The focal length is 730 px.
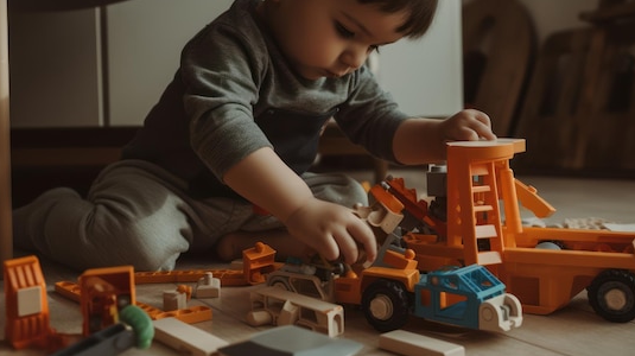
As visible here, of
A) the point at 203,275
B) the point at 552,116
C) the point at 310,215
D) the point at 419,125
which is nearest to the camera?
the point at 310,215

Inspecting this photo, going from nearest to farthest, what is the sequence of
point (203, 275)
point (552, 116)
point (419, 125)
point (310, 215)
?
point (310, 215) < point (203, 275) < point (419, 125) < point (552, 116)

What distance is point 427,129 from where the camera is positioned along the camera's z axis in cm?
95

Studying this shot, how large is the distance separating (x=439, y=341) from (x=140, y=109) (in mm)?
1079

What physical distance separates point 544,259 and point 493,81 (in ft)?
7.08

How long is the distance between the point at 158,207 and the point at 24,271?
384 mm

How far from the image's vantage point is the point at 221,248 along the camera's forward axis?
40.0 inches

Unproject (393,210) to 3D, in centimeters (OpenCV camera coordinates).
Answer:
(7, 3, 68)

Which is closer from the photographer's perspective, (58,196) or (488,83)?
(58,196)

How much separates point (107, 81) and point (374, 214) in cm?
97

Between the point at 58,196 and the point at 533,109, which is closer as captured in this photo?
the point at 58,196

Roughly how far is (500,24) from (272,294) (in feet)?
7.62

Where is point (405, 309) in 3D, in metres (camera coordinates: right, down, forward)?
(0.07, 0.11, 0.60)

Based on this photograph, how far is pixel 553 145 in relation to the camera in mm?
2426

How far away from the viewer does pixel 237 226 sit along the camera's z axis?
39.9 inches

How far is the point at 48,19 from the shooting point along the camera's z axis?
1464mm

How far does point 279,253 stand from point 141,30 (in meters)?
0.68

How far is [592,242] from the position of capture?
27.5 inches

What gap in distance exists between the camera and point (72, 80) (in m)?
1.48

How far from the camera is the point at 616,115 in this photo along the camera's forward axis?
2.21 metres

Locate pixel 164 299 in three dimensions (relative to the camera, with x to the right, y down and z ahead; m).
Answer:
(-0.14, 0.11, 0.69)

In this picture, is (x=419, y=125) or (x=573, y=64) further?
(x=573, y=64)

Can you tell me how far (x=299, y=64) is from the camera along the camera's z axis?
35.8 inches
